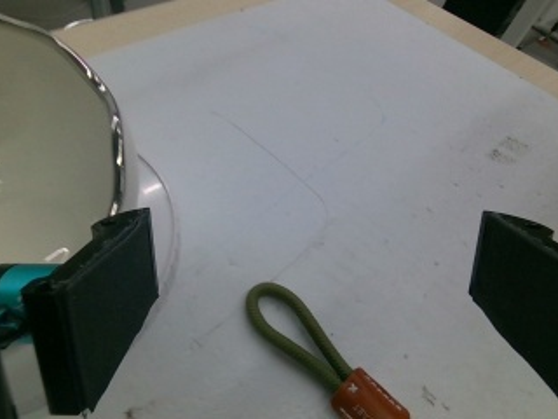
What's the actual width across the olive-green strap (cm)? A rough figure will do.
=> 2 centimeters
How long does the olive-green strap measure from end to end (cm)? A rough figure will do.
=> 7 centimeters
At what distance from the camera does the olive-green strap appear (cm)? A rough figure will do.
=> 18 centimeters
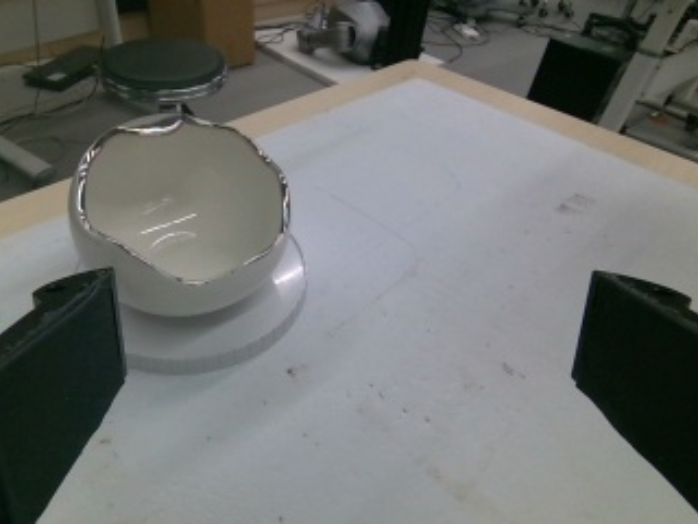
What's the actual width across the white egg-shaped bowl (cm)? A rough figure will do.
=> 13 centimeters
At what distance from the camera does the white egg-shaped bowl appear (cm)? A rough figure will do.
=> 34 centimeters
